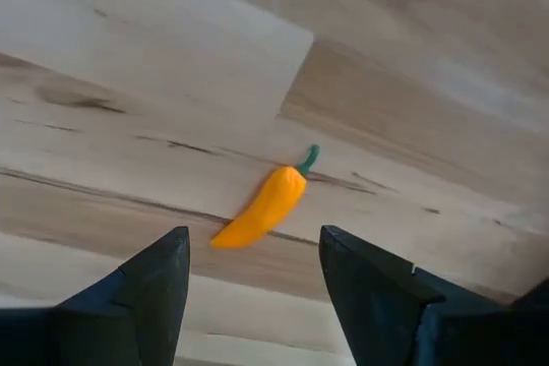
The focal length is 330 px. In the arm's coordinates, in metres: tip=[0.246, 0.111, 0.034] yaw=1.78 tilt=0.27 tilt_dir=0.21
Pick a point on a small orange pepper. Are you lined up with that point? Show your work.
Small orange pepper: at (265, 207)
Spot straight below the gripper: (254, 171)
Gap right in the picture ≈ 0.006 m
Gap up in the picture ≈ -0.012 m
Picture right, in the arm's axes = (cos(yaw), sin(yaw)) = (cos(1.78), sin(1.78)) = (-0.208, 0.978)
Picture up, in the arm's axes = (-sin(yaw), cos(yaw)) = (-0.978, -0.208)
Move = gap right * picture right + gap up * picture up = 0.006 * (-0.208, 0.978) + (-0.012) * (-0.978, -0.208) = (0.010, 0.008) m
Target = tip + move = (0.246, 0.111) + (0.010, 0.008) = (0.256, 0.119) m
Length of the move = sqrt(0.010^2 + 0.008^2) = 0.013 m
Lined up (within 0.02 m)? 0.013 < 0.02, so yes
